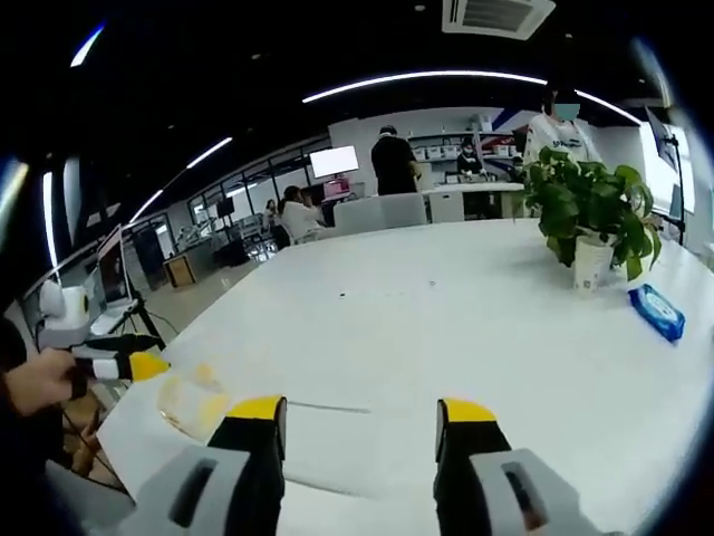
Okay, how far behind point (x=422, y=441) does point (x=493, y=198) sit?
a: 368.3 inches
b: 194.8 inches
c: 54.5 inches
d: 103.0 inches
d
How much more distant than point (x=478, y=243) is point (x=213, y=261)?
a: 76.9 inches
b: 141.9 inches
b
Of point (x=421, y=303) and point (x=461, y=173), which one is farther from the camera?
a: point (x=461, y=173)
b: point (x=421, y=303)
a
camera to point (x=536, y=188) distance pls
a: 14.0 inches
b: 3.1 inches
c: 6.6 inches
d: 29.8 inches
a
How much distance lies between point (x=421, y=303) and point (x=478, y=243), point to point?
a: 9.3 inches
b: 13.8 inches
b
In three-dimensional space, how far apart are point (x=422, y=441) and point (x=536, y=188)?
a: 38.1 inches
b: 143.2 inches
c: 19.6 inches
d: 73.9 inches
c
